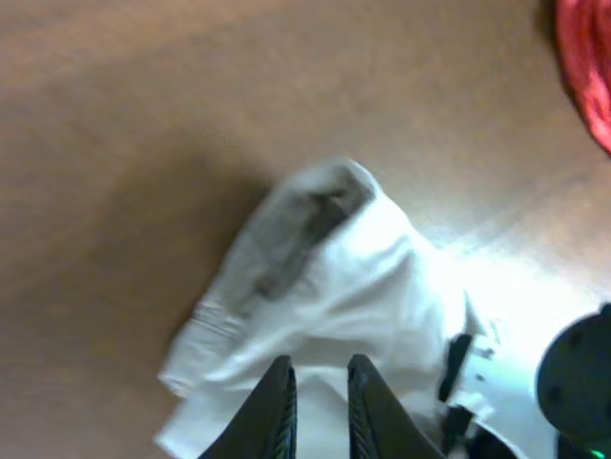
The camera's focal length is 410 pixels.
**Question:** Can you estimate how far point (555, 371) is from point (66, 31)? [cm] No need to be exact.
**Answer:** Best guess: 33 centimetres.

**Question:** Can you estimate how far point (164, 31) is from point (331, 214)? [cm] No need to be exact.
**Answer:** Best guess: 17 centimetres.

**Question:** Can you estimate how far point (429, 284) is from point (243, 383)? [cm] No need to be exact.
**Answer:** Best guess: 15 centimetres.

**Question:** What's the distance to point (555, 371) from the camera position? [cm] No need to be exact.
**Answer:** I'd say 18 centimetres.

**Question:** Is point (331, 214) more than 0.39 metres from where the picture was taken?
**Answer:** no

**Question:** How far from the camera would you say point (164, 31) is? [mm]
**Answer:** Somewhere near 288 millimetres.

